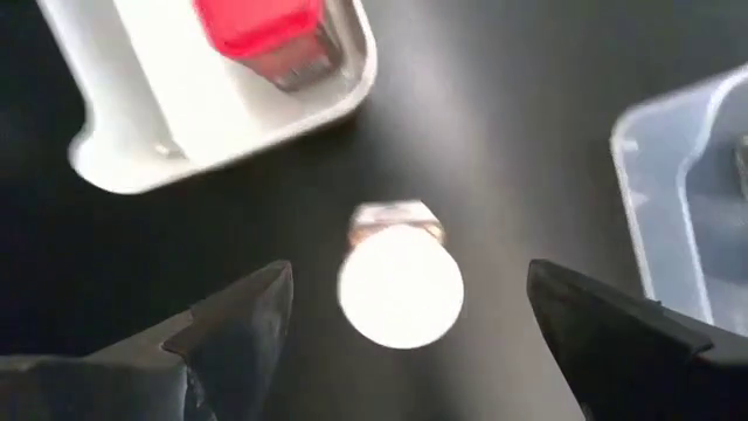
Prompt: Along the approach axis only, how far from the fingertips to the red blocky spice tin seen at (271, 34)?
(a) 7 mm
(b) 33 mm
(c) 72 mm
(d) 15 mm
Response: c

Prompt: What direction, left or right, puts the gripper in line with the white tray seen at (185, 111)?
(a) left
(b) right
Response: a

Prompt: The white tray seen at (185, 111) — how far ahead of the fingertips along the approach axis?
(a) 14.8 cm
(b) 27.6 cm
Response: a

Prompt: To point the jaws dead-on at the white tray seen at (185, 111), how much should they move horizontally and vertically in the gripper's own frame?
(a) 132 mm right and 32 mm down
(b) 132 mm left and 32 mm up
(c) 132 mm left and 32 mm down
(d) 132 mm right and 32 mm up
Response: b

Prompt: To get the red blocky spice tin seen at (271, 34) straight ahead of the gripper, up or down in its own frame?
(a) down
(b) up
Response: b

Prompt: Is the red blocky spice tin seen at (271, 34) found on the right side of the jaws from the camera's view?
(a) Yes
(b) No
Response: b

